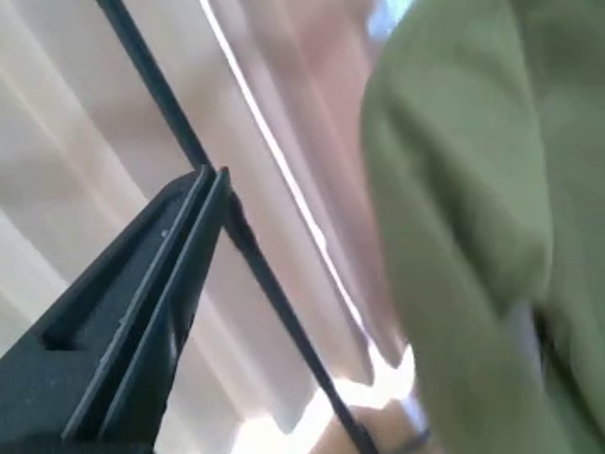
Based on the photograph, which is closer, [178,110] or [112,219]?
[178,110]

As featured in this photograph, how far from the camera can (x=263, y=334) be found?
117.1 centimetres

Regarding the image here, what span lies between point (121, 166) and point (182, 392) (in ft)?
1.691

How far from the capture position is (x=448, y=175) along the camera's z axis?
10.09 inches

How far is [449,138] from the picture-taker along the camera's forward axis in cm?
24.2

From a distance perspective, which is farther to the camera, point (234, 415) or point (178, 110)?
point (234, 415)

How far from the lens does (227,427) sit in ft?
4.271

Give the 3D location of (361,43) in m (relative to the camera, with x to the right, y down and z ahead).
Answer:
(0.098, -0.302, 0.890)

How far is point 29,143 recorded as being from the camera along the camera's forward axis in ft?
2.726

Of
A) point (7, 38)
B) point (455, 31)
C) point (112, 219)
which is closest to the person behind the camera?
point (455, 31)

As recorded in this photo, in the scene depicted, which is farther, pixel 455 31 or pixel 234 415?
pixel 234 415

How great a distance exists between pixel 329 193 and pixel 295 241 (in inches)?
4.36

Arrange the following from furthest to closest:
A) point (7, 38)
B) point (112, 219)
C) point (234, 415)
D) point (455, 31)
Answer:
point (234, 415), point (112, 219), point (7, 38), point (455, 31)

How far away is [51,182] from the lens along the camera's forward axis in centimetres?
87.1

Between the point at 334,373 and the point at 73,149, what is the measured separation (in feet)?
2.408

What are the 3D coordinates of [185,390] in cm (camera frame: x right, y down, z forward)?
(-23.1, 33.0, 118.2)

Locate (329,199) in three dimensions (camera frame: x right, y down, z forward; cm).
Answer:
(5.3, -5.3, 102.5)

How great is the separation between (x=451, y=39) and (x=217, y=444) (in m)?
1.264

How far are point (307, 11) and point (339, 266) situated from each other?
498 millimetres

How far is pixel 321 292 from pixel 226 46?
1.717 feet

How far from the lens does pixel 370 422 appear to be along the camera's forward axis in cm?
126.9

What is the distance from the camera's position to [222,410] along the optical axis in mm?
1269

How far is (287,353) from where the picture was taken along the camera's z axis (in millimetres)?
1219
